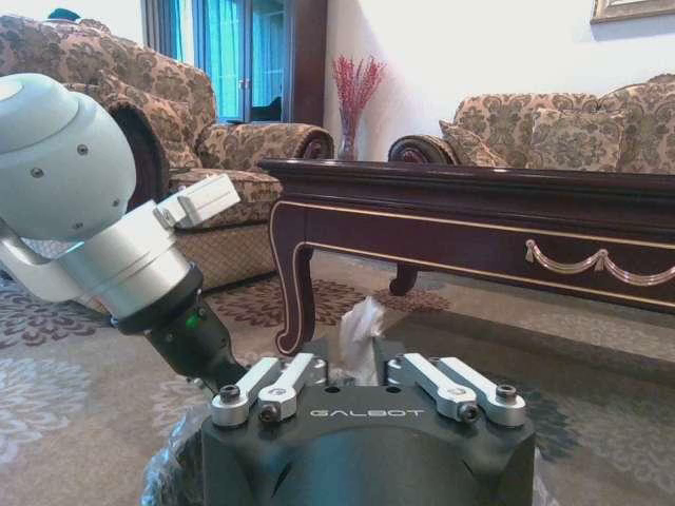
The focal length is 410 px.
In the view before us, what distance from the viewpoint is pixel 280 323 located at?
1.33m

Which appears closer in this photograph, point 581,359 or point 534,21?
point 581,359

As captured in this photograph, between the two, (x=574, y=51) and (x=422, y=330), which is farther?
(x=574, y=51)

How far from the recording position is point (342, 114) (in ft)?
10.07

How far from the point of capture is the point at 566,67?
7.940 feet

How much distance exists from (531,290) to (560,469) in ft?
3.92

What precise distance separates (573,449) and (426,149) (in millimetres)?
1533

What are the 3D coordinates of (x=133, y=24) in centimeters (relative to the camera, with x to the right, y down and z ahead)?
(-172.5, -201.0, 355.9)

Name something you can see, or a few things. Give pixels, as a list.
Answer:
- white crumpled paper (359, 335)

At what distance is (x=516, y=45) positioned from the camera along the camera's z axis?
8.336ft

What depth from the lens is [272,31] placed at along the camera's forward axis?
309.3 cm

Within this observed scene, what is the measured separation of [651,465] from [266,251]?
134.2 centimetres

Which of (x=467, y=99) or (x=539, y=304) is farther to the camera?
(x=467, y=99)

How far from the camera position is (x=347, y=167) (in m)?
0.89

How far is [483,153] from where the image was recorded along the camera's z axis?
2.04 metres

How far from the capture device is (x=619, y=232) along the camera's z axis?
66.7 centimetres

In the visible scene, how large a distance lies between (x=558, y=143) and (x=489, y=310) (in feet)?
3.58

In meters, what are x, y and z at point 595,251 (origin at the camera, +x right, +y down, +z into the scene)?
(0.443, -0.007, 0.690)
